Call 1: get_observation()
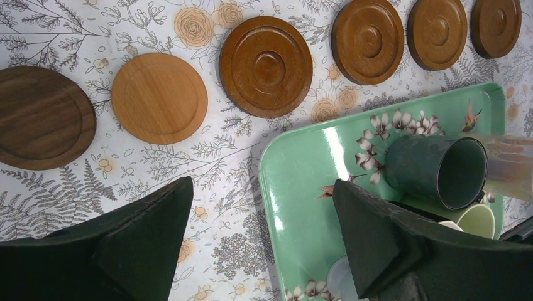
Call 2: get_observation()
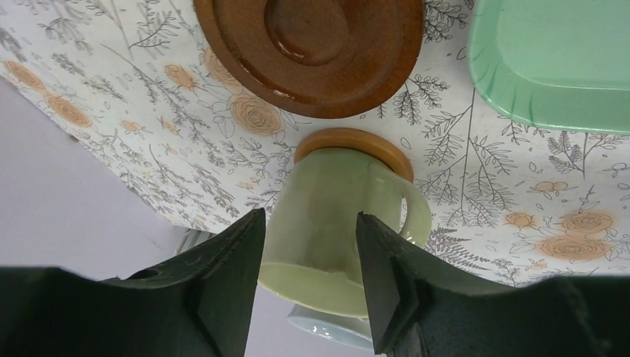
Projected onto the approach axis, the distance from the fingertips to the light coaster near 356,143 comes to 7.0 cm.
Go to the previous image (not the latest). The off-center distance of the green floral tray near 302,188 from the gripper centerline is 4.6 cm to the right.
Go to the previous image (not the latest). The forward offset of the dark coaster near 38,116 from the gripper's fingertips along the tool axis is 9.3 cm.
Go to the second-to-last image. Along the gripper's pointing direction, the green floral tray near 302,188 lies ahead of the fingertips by 10.6 cm.
